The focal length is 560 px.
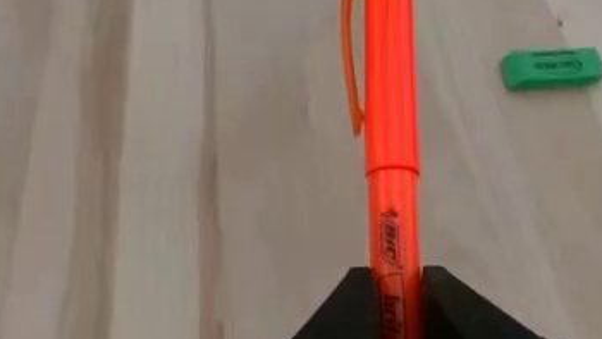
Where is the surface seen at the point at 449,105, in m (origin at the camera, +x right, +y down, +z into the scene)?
(0.074, -0.032, 0.274)

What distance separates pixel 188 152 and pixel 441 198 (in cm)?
12.2

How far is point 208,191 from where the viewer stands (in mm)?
262

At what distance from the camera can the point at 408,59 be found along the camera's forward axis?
11.8 centimetres

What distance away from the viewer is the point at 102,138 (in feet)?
0.933

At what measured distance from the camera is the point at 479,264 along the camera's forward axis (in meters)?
0.229

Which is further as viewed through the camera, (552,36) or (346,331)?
(552,36)

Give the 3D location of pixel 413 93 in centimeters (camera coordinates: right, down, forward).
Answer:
(2.4, -1.6, 11.6)

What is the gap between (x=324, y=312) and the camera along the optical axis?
83 millimetres

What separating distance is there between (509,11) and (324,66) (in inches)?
4.28

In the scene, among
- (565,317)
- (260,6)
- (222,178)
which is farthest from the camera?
(260,6)

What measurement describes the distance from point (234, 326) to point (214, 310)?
0.037 feet

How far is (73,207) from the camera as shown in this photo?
265mm

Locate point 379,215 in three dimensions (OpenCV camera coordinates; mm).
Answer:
(15, 9, 106)

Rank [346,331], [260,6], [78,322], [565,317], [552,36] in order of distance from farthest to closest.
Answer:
[260,6] > [552,36] > [78,322] > [565,317] > [346,331]

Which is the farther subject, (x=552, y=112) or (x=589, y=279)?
(x=552, y=112)

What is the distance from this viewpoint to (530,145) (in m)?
0.257

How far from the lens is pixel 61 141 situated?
28.6 centimetres

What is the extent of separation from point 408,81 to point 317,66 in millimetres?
184

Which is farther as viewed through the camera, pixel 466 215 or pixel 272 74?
pixel 272 74

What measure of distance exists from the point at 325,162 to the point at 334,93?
1.64 inches

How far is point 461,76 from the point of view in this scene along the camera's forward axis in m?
0.283
